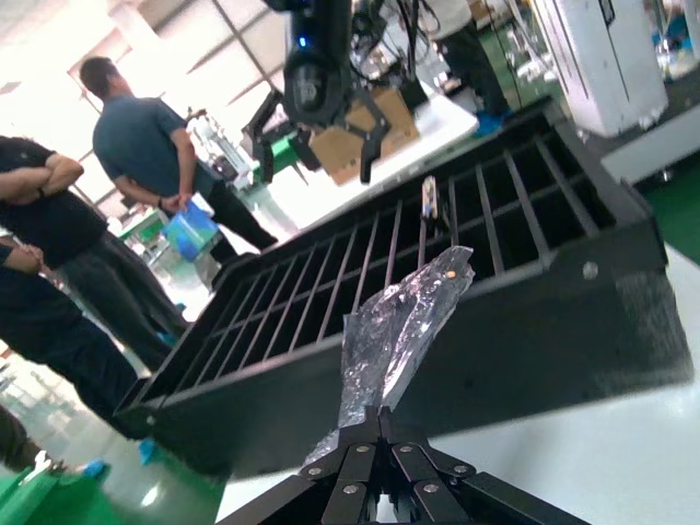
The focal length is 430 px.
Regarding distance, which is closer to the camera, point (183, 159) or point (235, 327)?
point (235, 327)

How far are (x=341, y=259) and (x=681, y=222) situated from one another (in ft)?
4.388

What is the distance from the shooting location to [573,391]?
0.364m

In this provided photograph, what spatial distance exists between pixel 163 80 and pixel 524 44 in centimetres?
503.8

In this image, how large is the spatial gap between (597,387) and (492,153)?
0.328 metres

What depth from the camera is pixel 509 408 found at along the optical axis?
387 mm

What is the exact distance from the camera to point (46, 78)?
223.79 inches

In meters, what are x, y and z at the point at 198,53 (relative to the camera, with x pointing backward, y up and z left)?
(-6.125, 2.986, 2.150)

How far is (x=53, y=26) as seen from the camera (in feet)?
16.463

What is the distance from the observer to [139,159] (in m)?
2.100

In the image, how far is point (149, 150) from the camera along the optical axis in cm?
209.8

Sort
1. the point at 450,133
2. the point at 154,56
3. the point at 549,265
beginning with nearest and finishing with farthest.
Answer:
the point at 549,265
the point at 450,133
the point at 154,56

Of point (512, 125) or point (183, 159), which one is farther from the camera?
point (183, 159)

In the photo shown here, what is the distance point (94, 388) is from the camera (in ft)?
6.227

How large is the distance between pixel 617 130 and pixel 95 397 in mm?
2384

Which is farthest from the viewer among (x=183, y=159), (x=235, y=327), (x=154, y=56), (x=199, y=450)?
(x=154, y=56)

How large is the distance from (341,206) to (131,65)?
6.299 metres

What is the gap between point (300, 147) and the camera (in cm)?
167.9

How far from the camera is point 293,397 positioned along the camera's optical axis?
0.430 m

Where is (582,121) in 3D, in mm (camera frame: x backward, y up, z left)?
(-1627, 530, -897)

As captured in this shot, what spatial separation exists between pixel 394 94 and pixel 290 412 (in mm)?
1025

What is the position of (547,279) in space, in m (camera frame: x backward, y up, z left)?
(-0.305, -0.013, -0.142)

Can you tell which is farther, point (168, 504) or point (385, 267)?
point (168, 504)
